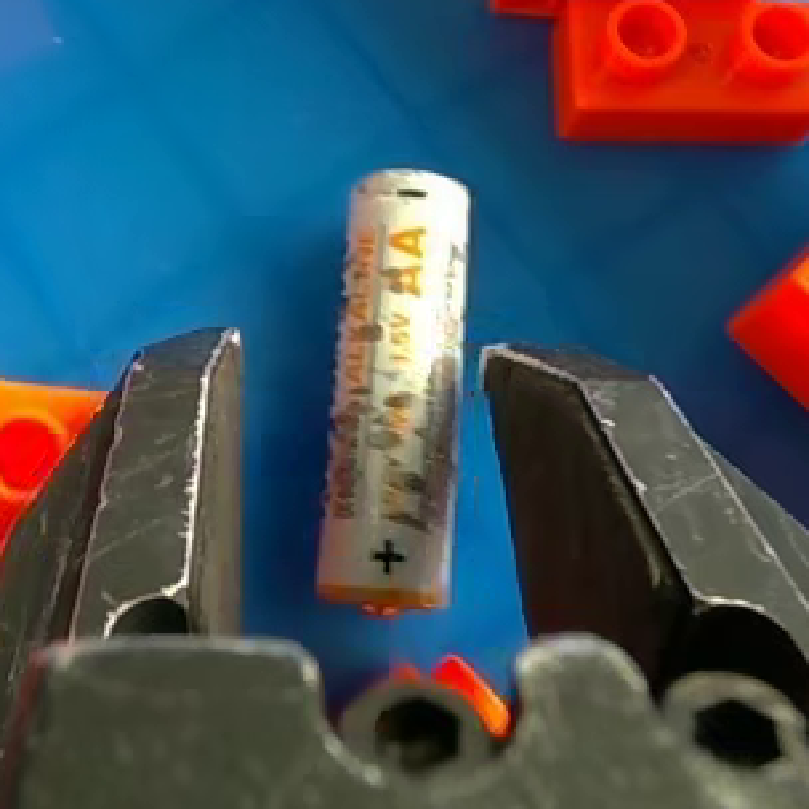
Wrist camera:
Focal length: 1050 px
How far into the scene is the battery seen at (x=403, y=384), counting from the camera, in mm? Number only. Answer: 114
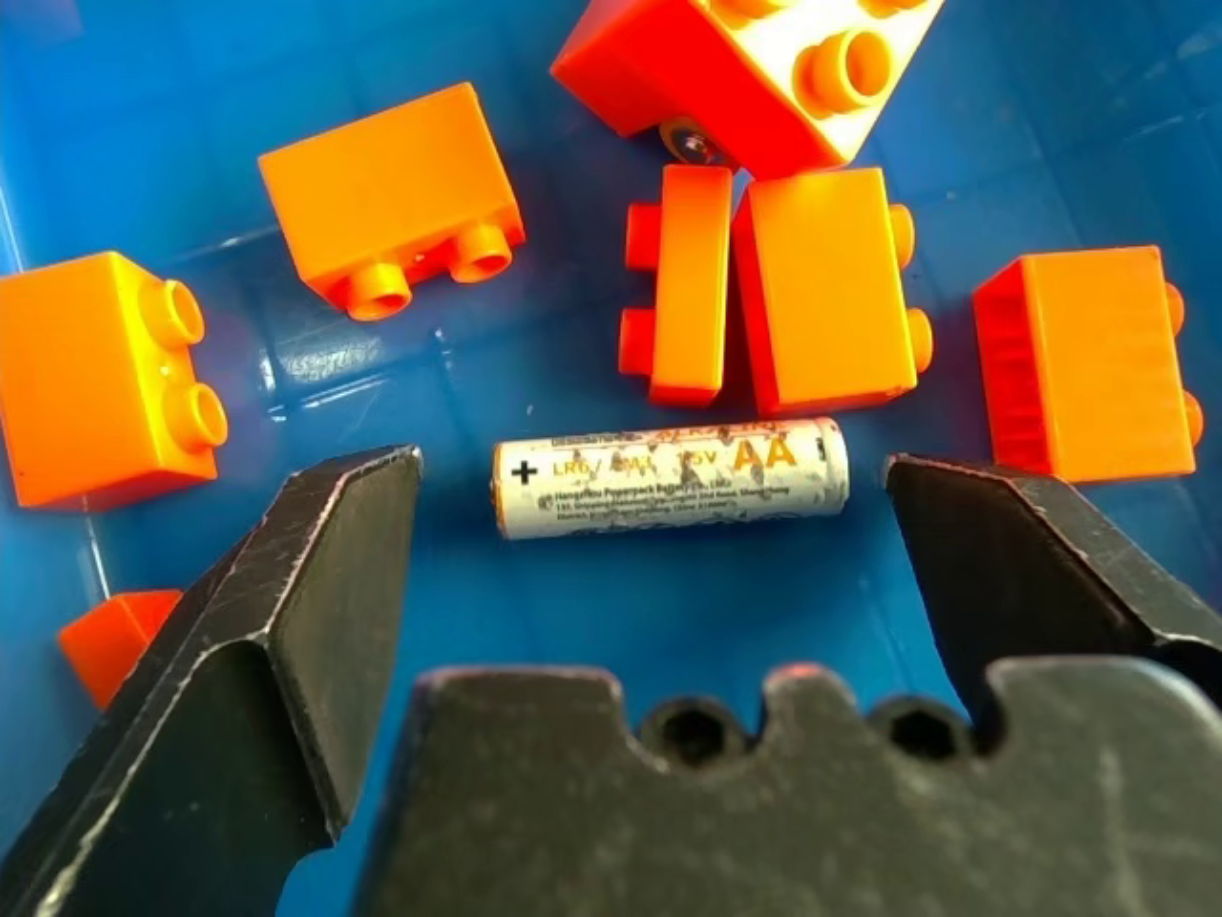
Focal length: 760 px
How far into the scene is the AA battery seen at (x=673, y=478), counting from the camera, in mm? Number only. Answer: 101
